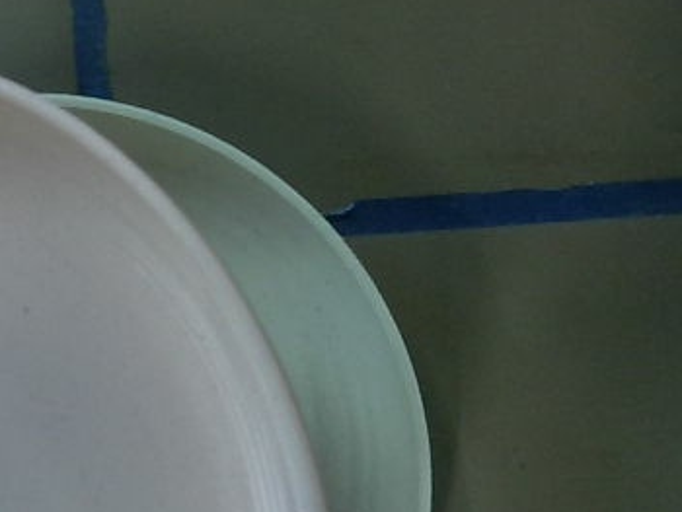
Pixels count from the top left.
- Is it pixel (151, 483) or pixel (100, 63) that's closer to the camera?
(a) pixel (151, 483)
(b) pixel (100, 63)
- a
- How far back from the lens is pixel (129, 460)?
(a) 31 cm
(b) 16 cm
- b
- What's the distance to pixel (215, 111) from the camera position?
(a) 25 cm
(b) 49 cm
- a
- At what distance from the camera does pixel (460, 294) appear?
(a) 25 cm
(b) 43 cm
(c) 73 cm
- a
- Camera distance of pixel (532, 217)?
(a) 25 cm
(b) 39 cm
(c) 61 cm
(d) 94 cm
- a
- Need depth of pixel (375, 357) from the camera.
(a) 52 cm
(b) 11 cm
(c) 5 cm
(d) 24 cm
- d
